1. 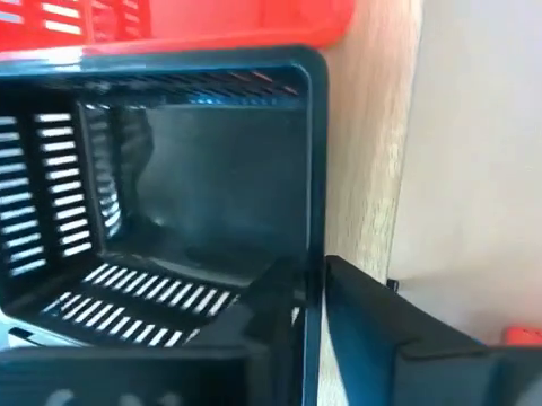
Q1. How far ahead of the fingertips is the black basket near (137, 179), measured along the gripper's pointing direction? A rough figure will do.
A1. 11 centimetres

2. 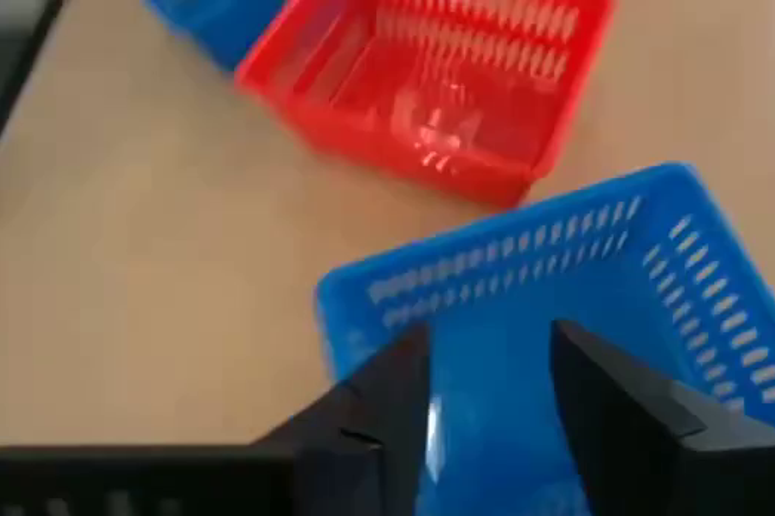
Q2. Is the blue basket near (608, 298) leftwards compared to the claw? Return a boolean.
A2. False

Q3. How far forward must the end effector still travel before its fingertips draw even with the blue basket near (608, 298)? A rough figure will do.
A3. 12 centimetres

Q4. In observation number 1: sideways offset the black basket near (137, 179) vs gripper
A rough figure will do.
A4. 9 centimetres left

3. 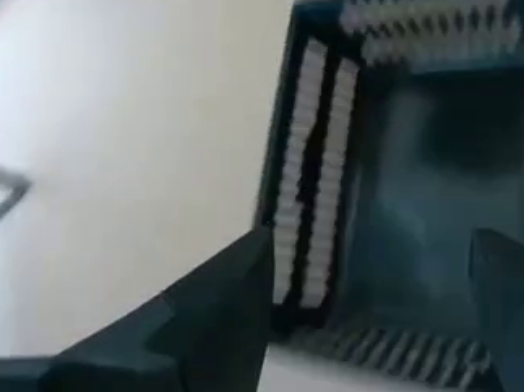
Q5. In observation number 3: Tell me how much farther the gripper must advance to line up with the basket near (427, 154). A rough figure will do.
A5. 14 centimetres

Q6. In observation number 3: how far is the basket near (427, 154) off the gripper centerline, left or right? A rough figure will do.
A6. 4 centimetres right

